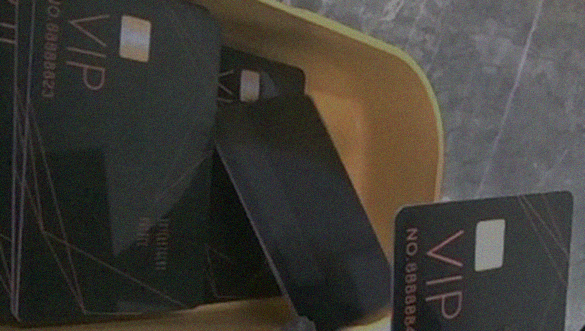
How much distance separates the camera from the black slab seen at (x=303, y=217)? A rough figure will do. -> 25 centimeters.
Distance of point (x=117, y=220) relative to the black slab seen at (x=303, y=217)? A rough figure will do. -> 7 centimeters.
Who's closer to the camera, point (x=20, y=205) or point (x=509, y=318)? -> Point (x=509, y=318).
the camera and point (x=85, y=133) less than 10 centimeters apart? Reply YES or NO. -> NO.
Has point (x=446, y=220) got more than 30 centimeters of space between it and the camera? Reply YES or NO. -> NO.
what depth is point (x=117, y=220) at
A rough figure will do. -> 20 centimeters.
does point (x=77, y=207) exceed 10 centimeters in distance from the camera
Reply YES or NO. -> YES.
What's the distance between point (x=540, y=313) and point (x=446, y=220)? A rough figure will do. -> 4 centimeters.
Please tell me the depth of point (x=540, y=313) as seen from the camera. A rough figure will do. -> 16 centimeters.
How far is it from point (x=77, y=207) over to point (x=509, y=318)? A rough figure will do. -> 11 centimeters.
